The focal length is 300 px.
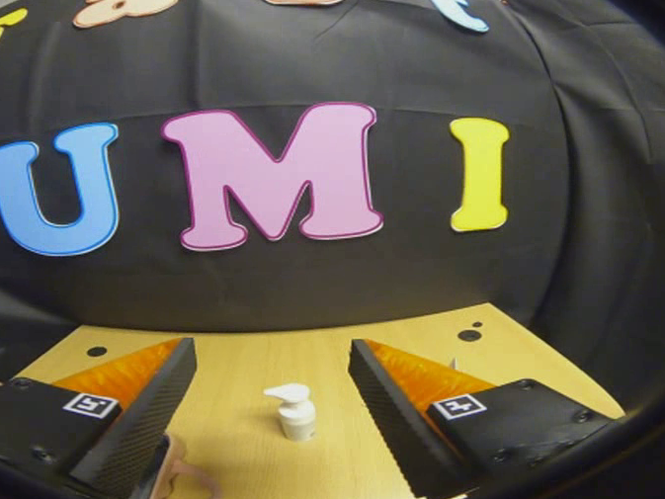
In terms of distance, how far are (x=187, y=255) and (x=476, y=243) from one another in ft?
2.142

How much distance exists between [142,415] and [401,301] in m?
0.672

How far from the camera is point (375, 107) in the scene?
49.2cm

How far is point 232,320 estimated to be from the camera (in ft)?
2.024

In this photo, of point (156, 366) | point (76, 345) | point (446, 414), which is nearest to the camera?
point (446, 414)

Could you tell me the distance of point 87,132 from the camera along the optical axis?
35.8 cm

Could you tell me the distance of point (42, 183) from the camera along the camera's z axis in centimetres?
35.6

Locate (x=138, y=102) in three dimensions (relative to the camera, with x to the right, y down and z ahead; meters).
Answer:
(-0.320, -0.299, 0.376)

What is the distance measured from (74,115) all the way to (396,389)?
2.124ft

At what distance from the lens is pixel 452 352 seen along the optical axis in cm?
59.1

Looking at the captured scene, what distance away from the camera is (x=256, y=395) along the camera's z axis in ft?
1.555

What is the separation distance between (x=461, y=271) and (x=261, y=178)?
1.751 ft

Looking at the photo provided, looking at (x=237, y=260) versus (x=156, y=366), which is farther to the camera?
(x=237, y=260)

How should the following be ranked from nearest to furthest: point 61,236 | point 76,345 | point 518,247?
1. point 61,236
2. point 76,345
3. point 518,247

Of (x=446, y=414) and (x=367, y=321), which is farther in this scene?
(x=367, y=321)

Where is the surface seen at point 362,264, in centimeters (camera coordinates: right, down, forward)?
(6.2, 3.4, 61.7)

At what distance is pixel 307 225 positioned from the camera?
0.551 meters

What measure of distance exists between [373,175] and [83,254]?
2.010 ft

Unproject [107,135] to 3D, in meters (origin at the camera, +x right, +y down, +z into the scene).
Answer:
(-0.385, -0.235, 0.377)

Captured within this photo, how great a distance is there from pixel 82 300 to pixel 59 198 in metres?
0.293

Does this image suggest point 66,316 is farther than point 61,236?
Yes

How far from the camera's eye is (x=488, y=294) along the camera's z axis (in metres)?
0.767

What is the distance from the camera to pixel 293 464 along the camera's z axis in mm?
320
